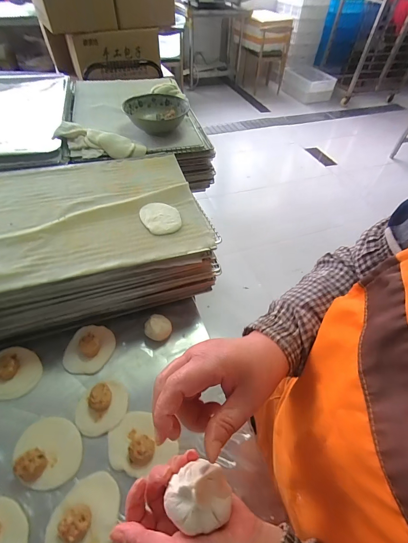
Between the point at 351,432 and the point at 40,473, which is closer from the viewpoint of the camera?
the point at 351,432

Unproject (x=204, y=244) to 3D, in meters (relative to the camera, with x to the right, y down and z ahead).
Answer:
(0.001, -0.053, 0.548)

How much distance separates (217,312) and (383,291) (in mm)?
1326

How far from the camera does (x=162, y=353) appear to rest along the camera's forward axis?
568mm

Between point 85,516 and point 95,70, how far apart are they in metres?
2.080

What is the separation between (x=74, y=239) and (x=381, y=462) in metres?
0.552

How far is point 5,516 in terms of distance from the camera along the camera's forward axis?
1.285 ft

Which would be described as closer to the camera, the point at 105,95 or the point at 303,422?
the point at 303,422

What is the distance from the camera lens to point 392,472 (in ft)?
0.512

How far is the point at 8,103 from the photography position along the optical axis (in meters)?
0.993

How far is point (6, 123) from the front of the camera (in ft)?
3.285

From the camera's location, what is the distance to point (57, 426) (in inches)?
18.46

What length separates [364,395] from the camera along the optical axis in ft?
0.617

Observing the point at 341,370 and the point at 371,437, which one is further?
the point at 341,370

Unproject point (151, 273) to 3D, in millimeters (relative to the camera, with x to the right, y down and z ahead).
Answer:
(-102, 4, 541)

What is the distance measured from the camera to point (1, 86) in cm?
104.0

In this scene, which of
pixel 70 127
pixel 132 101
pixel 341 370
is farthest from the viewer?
pixel 132 101

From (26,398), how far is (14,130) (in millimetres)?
980

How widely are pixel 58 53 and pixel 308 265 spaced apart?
2073 millimetres

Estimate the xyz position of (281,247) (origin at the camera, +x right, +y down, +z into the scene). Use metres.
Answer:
(0.481, -0.149, 1.731)

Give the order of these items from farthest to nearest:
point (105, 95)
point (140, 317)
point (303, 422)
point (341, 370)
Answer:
point (105, 95)
point (140, 317)
point (303, 422)
point (341, 370)

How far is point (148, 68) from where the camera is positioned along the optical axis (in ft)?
5.773

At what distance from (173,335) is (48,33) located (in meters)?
1.980
